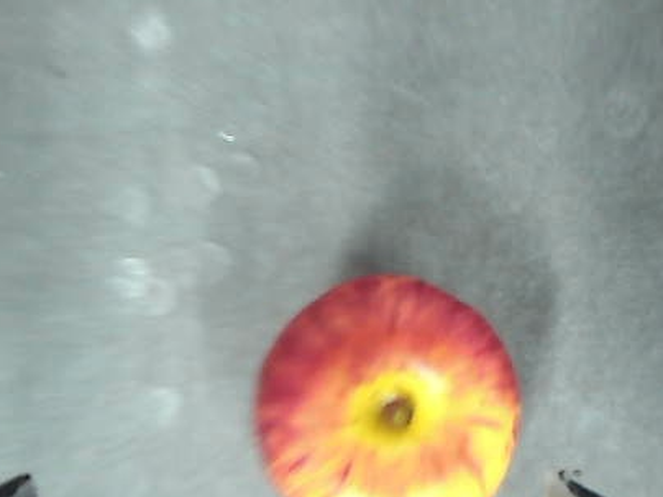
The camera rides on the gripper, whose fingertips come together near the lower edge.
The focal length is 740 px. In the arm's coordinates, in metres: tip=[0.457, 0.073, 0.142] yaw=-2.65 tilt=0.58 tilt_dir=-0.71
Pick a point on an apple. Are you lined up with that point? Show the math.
Apple: at (389, 412)
Going straight down, the gripper lands at: (347, 489)
Gap right in the picture ≈ 0.010 m
Gap up in the picture ≈ 0.019 m
Picture right, in the arm's axes = (cos(yaw), sin(yaw)) = (cos(-2.65), sin(-2.65)) = (-0.882, -0.472)
Picture up, in the arm's axes = (-sin(yaw), cos(yaw)) = (0.472, -0.882)
Move = gap right × picture right + gap up × picture up = 0.010 × (-0.882, -0.472) + 0.019 × (0.472, -0.882) = (0.000, -0.021) m
Target = tip + move = (0.457, 0.073) + (0.000, -0.021) = (0.457, 0.052) m
Length of the move = √(0.000² + (-0.021)²) = 0.021 m
Lined up (within 0.02 m)? 0.021 ≥ 0.02, so no
